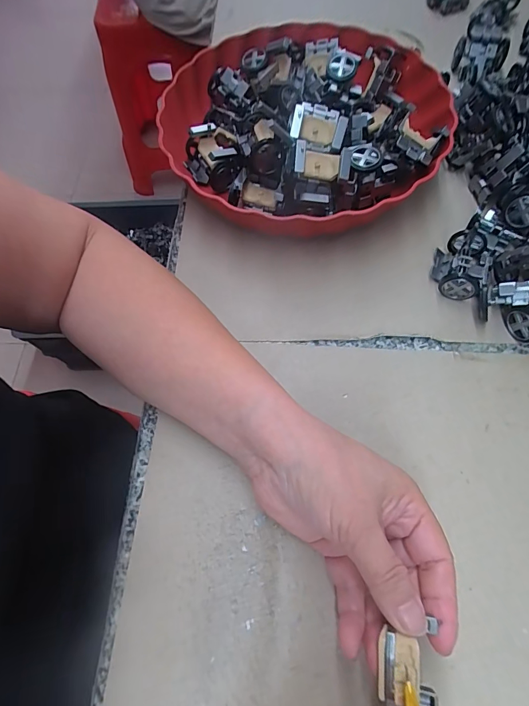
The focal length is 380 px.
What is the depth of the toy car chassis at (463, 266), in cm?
29.8
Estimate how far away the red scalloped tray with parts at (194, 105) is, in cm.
33.9
